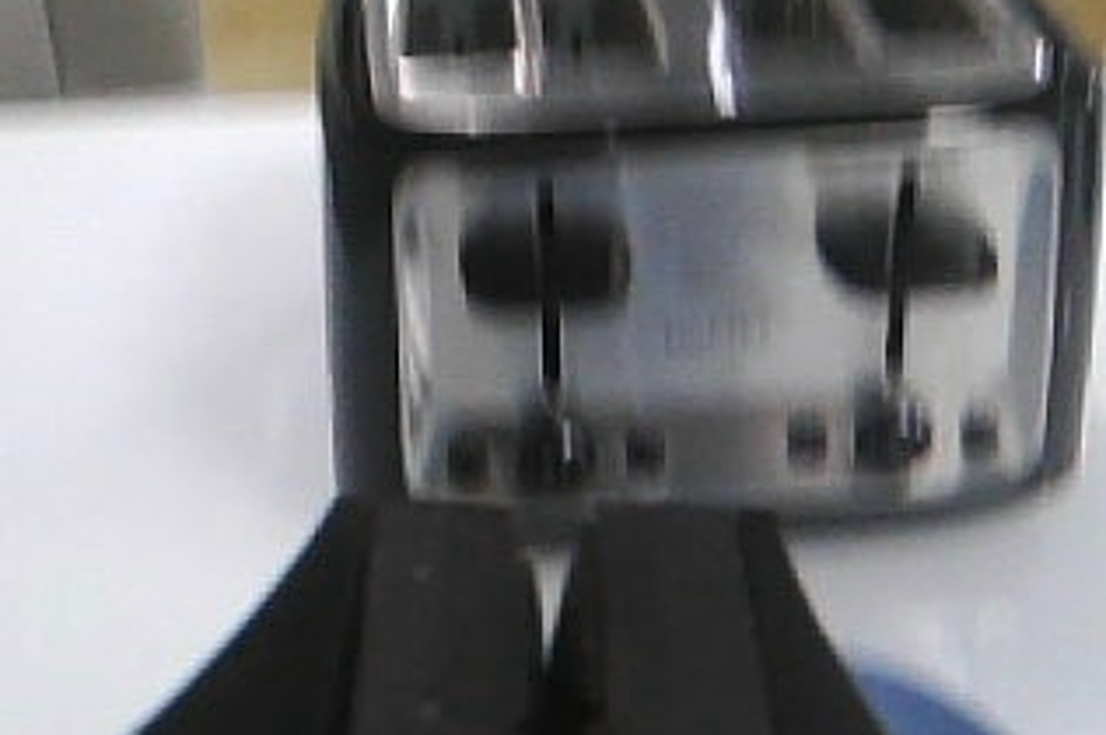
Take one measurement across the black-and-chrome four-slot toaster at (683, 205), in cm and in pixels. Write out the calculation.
Real size ≈ 24.3 cm
Opposite edges: (329, 218), (1095, 192)
Size in pixels = sqrt((1095 - 329)^2 + (218 - 192)^2) = 766 px
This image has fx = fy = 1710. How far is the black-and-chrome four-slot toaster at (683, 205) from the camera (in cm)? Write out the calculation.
Distance = focal length * real size / size in pixels = 1710 * 24.3 / 766 = 54.2 cm
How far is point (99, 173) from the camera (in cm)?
88.7
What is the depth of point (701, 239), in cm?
54.3
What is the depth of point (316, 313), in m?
0.758
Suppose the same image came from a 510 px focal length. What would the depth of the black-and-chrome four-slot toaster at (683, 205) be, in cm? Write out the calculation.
Distance = focal length * real size / size in pixels = 510 * 24.3 / 766 = 16.2 cm
